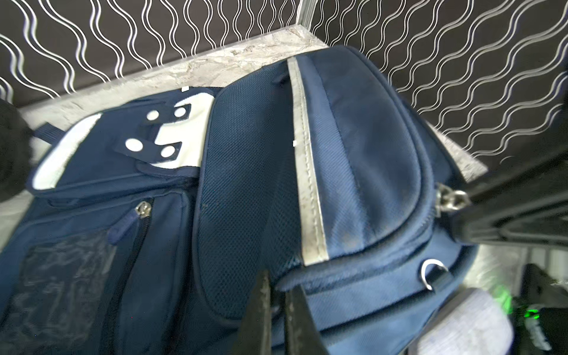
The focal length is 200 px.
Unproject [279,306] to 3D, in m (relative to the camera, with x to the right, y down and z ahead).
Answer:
(-0.001, 0.054, 0.085)

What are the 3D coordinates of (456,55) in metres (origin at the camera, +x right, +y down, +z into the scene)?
(0.386, -0.238, 0.434)

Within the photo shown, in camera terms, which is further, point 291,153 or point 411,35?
point 411,35

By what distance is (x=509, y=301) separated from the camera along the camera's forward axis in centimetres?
32.0

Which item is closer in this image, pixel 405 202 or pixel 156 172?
pixel 405 202

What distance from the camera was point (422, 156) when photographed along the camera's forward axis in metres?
0.11

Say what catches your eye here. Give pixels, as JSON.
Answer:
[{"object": "backpack", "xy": [337, 184]}]

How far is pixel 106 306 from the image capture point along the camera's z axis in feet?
0.57

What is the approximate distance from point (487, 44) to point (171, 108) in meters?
0.59

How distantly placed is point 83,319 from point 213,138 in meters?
0.19

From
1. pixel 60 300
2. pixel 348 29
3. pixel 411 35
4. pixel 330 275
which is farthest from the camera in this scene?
pixel 348 29

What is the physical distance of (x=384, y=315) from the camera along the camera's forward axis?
10.0cm

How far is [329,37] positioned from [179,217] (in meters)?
0.66

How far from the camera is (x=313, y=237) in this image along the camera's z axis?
0.09 metres

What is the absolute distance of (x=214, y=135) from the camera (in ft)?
0.73

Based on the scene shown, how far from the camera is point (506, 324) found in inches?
10.81

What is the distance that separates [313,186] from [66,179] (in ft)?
0.87

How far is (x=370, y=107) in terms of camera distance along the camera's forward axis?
0.14 m
